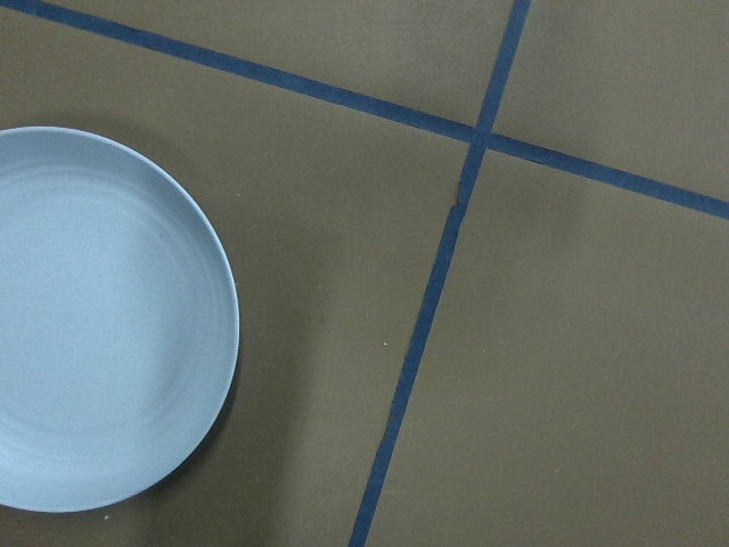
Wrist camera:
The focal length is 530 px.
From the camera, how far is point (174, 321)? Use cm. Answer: 32.8
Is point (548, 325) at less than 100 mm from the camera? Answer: no
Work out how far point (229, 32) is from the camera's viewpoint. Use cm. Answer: 32.3
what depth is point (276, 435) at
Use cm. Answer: 33.8
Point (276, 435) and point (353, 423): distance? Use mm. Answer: 50
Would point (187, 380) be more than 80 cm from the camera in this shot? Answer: no
